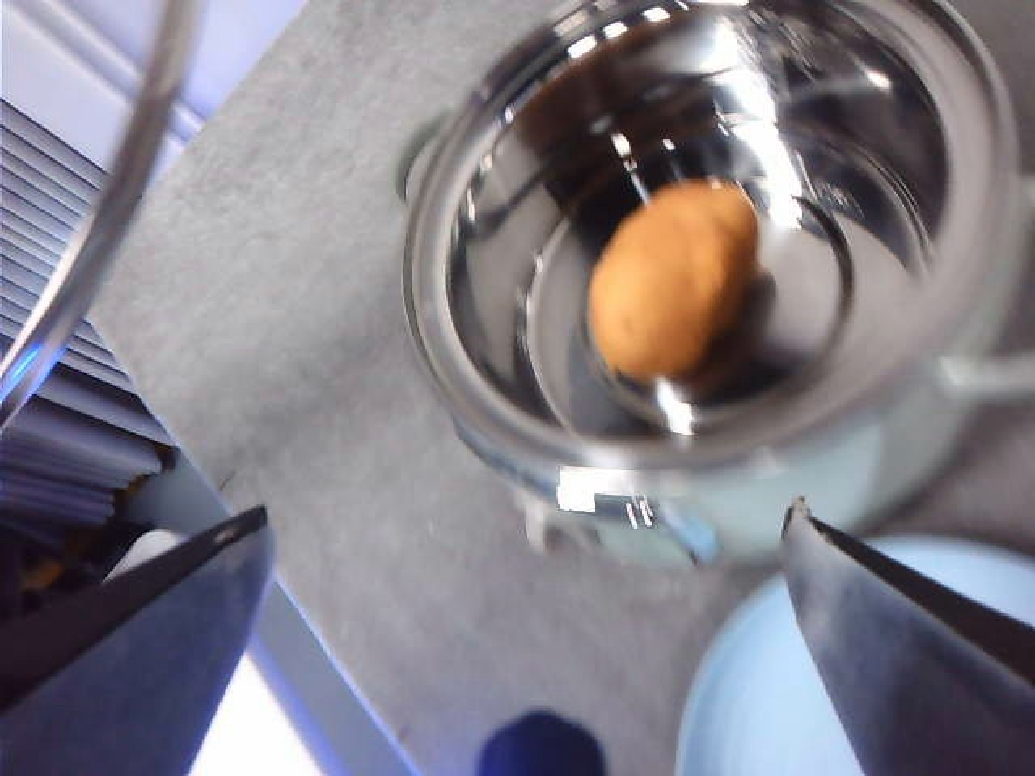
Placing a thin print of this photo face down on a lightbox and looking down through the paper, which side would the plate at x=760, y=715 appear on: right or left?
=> left
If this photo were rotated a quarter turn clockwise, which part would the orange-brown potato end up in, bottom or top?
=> bottom
